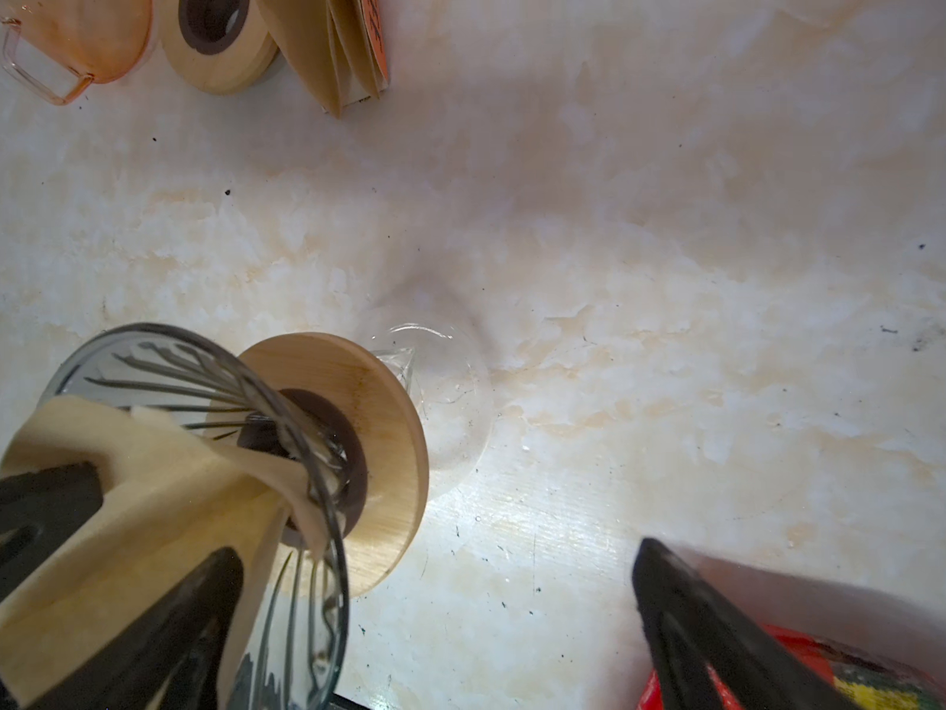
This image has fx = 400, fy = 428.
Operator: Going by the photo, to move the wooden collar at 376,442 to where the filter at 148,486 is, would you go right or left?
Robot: left
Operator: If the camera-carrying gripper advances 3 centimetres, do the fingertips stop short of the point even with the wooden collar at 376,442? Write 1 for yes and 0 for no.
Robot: 1
